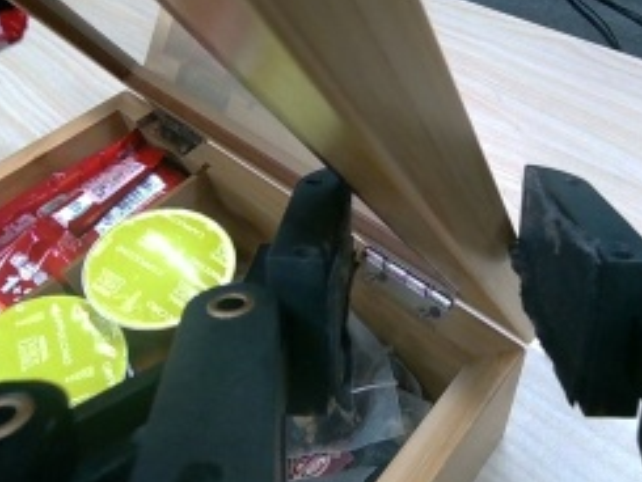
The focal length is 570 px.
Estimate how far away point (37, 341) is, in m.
0.190
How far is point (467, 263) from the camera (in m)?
0.100
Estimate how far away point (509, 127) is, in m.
0.365
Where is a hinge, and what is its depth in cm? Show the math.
Pixel: (417, 294)
Opposite edges: (363, 255), (446, 313)
Size in pixels = √((446 - 363)² + (313 - 255)²) = 101 px
Physical size ≈ 3.6 cm
Distance = focal length · physical size / size in pixels = 570 · 3.6 / 101 = 20.3 cm
